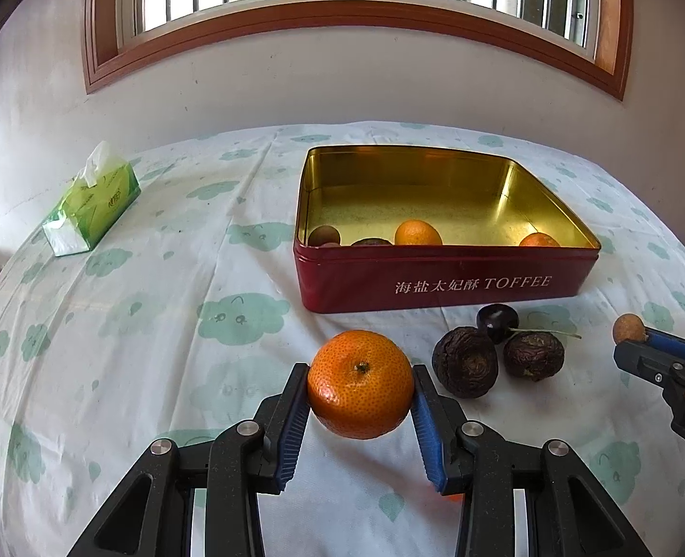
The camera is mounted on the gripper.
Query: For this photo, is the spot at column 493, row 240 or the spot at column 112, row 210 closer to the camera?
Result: The nearer one is the spot at column 493, row 240.
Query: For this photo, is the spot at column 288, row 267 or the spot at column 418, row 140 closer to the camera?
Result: The nearer one is the spot at column 288, row 267.
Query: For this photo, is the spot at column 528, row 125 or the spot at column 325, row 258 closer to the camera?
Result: The nearer one is the spot at column 325, row 258.
